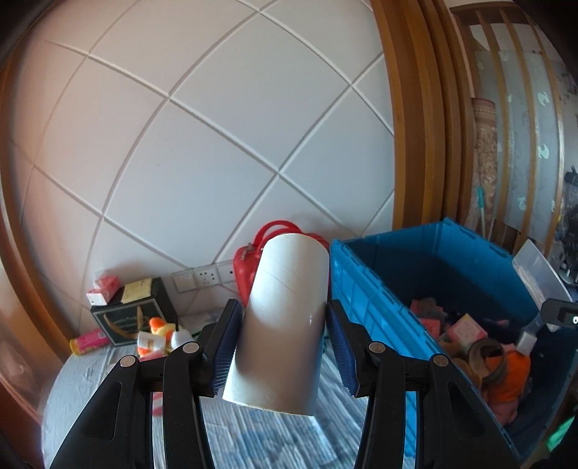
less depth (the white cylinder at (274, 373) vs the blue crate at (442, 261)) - The white cylinder.
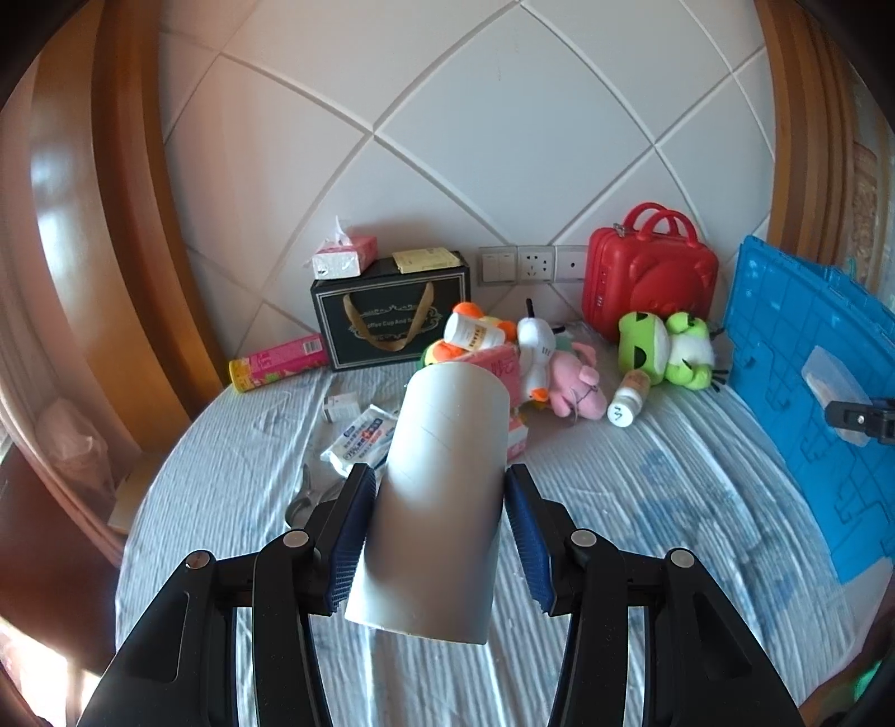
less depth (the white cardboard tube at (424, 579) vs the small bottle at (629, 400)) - The white cardboard tube.
